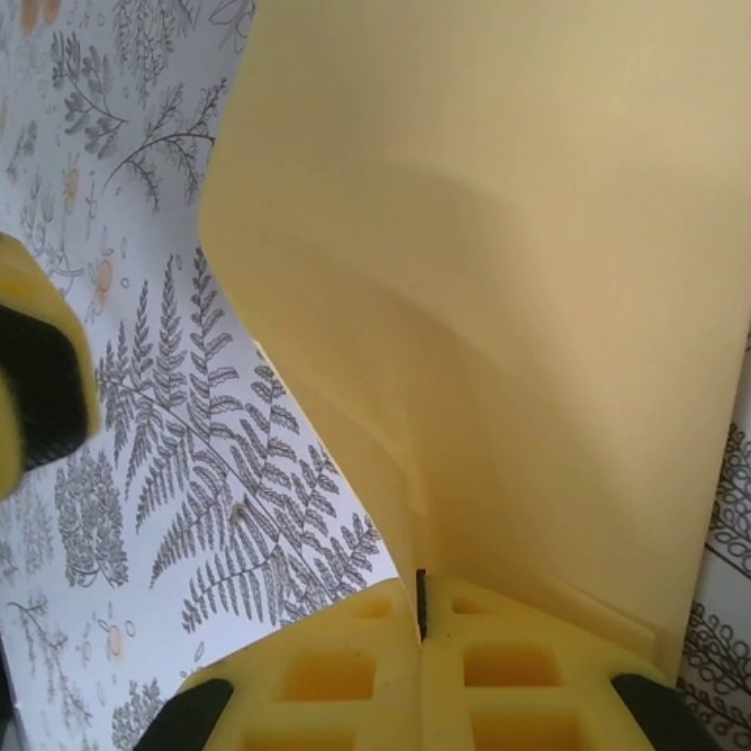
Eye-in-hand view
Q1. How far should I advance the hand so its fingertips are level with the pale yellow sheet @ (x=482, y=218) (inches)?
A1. ~1.0 inches.

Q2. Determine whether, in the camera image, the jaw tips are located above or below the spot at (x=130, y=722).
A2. Above.

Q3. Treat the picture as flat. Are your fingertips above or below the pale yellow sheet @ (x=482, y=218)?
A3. Below.

